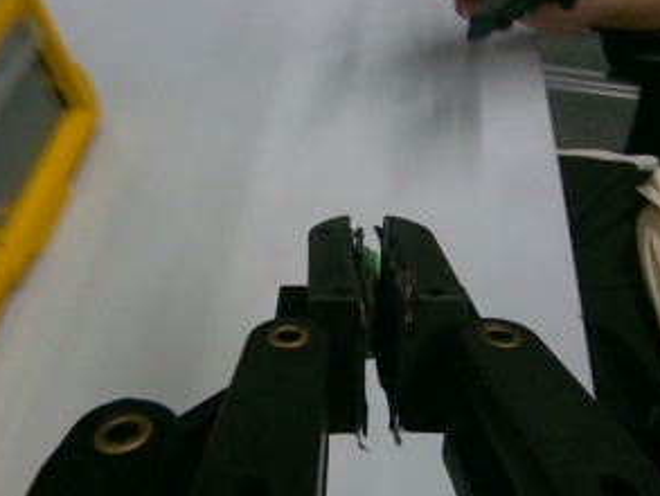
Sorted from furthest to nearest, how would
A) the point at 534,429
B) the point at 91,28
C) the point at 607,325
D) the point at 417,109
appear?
the point at 91,28, the point at 417,109, the point at 607,325, the point at 534,429

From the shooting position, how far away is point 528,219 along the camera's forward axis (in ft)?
1.135

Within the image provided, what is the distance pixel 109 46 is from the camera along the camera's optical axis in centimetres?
43.1

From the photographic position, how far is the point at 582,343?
0.983 feet

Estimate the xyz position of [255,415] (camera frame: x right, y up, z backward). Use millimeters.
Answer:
(-9, -20, -57)

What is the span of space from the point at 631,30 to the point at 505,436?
0.495 meters

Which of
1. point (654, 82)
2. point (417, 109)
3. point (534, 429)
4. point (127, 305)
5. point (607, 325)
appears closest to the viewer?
point (534, 429)

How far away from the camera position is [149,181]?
0.353m

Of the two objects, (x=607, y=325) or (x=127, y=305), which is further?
(x=607, y=325)

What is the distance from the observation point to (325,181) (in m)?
0.358

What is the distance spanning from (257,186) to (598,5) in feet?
1.012

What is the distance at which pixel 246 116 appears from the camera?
390mm

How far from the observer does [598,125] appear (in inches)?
52.84

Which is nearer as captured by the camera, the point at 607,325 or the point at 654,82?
the point at 607,325

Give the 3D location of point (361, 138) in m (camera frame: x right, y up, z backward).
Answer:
(0.024, 0.085, -0.381)

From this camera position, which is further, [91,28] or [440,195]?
[91,28]

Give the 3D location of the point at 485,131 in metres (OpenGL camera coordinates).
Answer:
(0.123, 0.092, -0.388)

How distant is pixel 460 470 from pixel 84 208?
33.1 centimetres

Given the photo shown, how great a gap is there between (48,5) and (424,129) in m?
0.380

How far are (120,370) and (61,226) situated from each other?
0.117m

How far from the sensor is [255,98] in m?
0.401

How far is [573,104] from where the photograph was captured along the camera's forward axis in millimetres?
1383

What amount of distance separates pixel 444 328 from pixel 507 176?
0.316m
